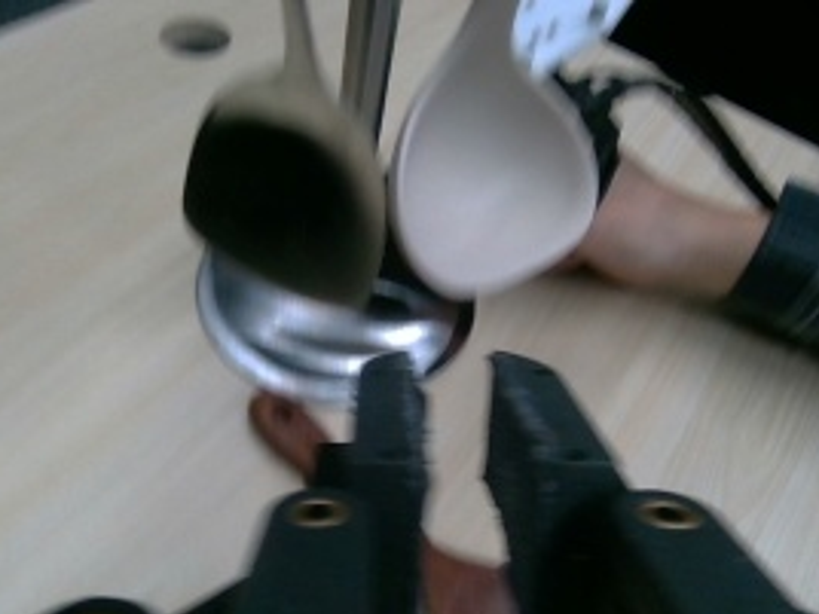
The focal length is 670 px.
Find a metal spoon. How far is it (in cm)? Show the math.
Pixel: (282, 190)
Edge pixels: (216, 104), (382, 188)
Apparent size = sqrt((382 - 216)^2 + (188 - 104)^2) = 186 px
Actual size ≈ 6.4 cm
Distance = focal length * actual size / apparent size = 670 * 6.4 / 186 = 23.1 cm
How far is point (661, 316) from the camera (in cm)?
38.7
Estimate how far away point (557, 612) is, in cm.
7.9
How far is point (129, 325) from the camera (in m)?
0.33
